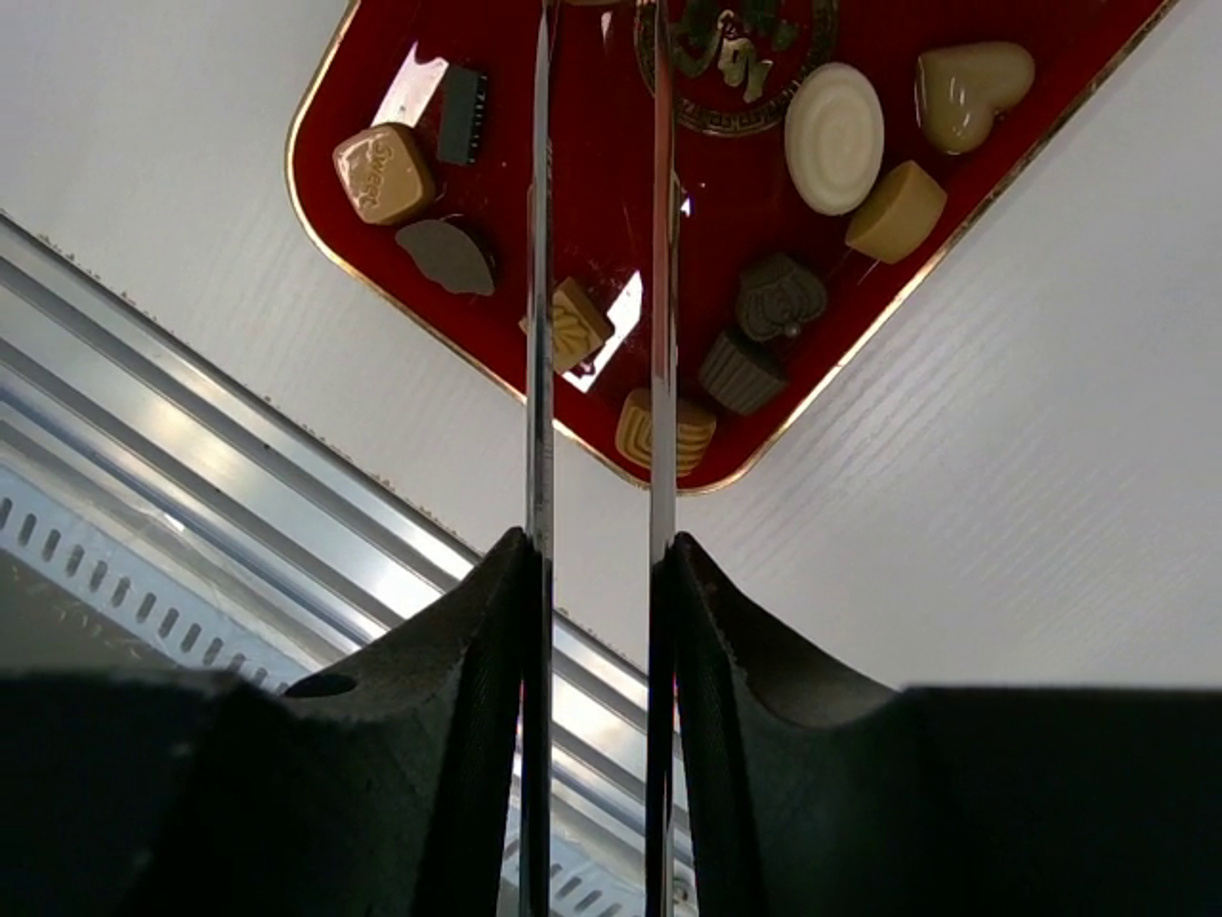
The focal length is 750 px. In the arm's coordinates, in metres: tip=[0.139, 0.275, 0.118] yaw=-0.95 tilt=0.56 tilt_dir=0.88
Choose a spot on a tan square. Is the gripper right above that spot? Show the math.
Tan square: at (697, 425)
Spot straight below the gripper: (645, 434)
Offset right in the image ≈ 0.015 m
Offset up in the image ≈ 0.003 m
Image right, in the arm's axes = (cos(yaw), sin(yaw)) = (cos(-0.95), sin(-0.95)) = (0.582, -0.813)
Image up, in the arm's axes = (-sin(yaw), cos(yaw)) = (0.813, 0.582)
Move = offset right × image right + offset up × image up = 0.015 × (0.582, -0.813) + 0.003 × (0.813, 0.582) = (0.011, -0.010) m
Goal = tip + move = (0.139, 0.275) + (0.011, -0.010) = (0.150, 0.265) m
Distance to move = √(0.011² + (-0.010)²) = 0.015 m
Lined up (within 0.02 m)? 0.015 < 0.02, so yes
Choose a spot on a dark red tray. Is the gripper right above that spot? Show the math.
Dark red tray: at (749, 214)
Spot straight below the gripper: (645, 434)
Offset right in the image ≈ 0.026 m
Offset up in the image ≈ 0.062 m
Image right, in the arm's axes = (cos(yaw), sin(yaw)) = (cos(-0.95), sin(-0.95)) = (0.582, -0.813)
Image up, in the arm's axes = (-sin(yaw), cos(yaw)) = (0.813, 0.582)
Move = offset right × image right + offset up × image up = 0.026 × (0.582, -0.813) + 0.062 × (0.813, 0.582) = (0.066, 0.015) m
Goal = tip + move = (0.139, 0.275) + (0.066, 0.015) = (0.205, 0.290) m
Distance to move = √(0.066² + 0.015²) = 0.068 m
Lined up (within 0.02 m)? 0.068 ≥ 0.02, so no
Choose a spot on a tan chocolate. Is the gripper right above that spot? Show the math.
Tan chocolate: at (379, 163)
Spot straight below the gripper: (645, 434)
Offset right in the image ≈ -0.082 m
Offset up in the image ≈ 0.076 m
Image right, in the arm's axes = (cos(yaw), sin(yaw)) = (cos(-0.95), sin(-0.95)) = (0.582, -0.813)
Image up, in the arm's axes = (-sin(yaw), cos(yaw)) = (0.813, 0.582)
Move = offset right × image right + offset up × image up = -0.082 × (0.582, -0.813) + 0.076 × (0.813, 0.582) = (0.014, 0.111) m
Goal = tip + move = (0.139, 0.275) + (0.014, 0.111) = (0.153, 0.386) m
Distance to move = √(0.014² + 0.111²) = 0.112 m
Lined up (within 0.02 m)? 0.112 ≥ 0.02, so no
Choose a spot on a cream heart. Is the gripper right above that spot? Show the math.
Cream heart: at (969, 85)
Spot straight below the gripper: (645, 434)
Offset right in the image ≈ 0.080 m
Offset up in the image ≈ 0.095 m
Image right, in the arm's axes = (cos(yaw), sin(yaw)) = (cos(-0.95), sin(-0.95)) = (0.582, -0.813)
Image up, in the arm's axes = (-sin(yaw), cos(yaw)) = (0.813, 0.582)
Move = offset right × image right + offset up × image up = 0.080 × (0.582, -0.813) + 0.095 × (0.813, 0.582) = (0.124, -0.010) m
Goal = tip + move = (0.139, 0.275) + (0.124, -0.010) = (0.263, 0.265) m
Distance to move = √(0.124² + (-0.010)²) = 0.124 m
Lined up (within 0.02 m)? 0.124 ≥ 0.02, so no
